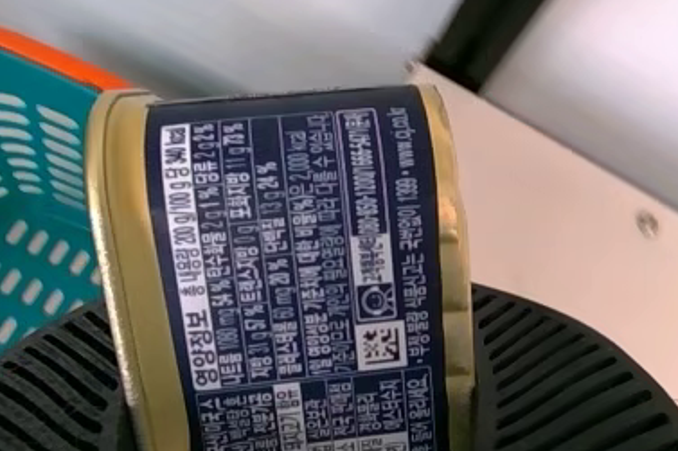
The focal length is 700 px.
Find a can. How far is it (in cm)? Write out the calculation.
Location: (281, 236)
Opposite edges: (124, 387), (472, 329)
Size in the image = sqrt((472 - 124)^2 + (387 - 329)^2) = 353 px
Real size ≈ 4.8 cm
Depth = focal length * real size / size in the image = 700 * 4.8 / 353 = 9.5 cm
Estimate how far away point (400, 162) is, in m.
0.093
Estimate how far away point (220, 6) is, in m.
0.528
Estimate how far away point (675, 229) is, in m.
0.434
